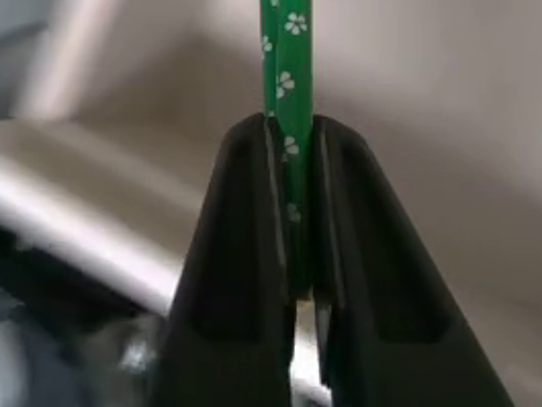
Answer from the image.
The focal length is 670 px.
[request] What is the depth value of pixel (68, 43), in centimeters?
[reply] 26.8 cm
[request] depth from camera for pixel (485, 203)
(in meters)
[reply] 0.394 m
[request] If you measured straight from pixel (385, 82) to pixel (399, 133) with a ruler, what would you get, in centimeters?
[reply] 3.2 cm
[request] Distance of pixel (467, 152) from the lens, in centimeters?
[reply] 39.1 cm
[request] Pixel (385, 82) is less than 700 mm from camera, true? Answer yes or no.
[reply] yes
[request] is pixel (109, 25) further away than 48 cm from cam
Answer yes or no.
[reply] no
